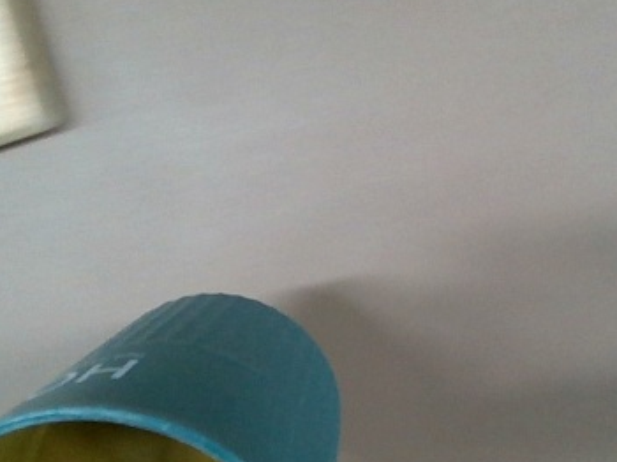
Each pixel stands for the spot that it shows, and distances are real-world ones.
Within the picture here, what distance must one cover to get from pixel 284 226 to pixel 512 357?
10.2cm

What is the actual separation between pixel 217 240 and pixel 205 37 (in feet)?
0.253

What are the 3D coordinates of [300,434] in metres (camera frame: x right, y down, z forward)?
(-0.002, 0.044, 0.145)

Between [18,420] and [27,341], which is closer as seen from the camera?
[18,420]

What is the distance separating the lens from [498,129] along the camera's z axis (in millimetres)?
250

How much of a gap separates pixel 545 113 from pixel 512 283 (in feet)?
0.210

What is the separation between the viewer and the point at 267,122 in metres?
0.266

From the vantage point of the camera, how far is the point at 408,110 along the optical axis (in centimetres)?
25.6

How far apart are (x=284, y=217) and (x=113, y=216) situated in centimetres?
6.9

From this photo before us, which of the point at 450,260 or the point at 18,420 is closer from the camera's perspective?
the point at 18,420

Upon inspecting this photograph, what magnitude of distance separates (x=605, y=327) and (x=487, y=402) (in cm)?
5.4

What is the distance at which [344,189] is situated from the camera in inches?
10.34

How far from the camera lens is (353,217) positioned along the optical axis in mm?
263

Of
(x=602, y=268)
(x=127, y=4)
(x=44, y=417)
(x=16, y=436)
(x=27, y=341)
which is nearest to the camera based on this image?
(x=44, y=417)

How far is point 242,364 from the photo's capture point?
0.493 ft

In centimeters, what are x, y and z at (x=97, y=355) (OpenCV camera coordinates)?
(-4.5, 2.7, 15.1)

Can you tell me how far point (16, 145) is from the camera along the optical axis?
0.933 feet

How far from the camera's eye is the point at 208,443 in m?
0.118

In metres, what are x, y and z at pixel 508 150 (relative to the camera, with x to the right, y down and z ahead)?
(0.075, -0.030, 0.250)

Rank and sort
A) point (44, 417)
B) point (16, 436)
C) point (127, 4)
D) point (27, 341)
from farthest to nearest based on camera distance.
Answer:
1. point (27, 341)
2. point (127, 4)
3. point (16, 436)
4. point (44, 417)

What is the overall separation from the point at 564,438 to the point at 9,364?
231 mm

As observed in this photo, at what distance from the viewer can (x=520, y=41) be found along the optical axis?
0.808 ft

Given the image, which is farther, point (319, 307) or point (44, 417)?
point (319, 307)
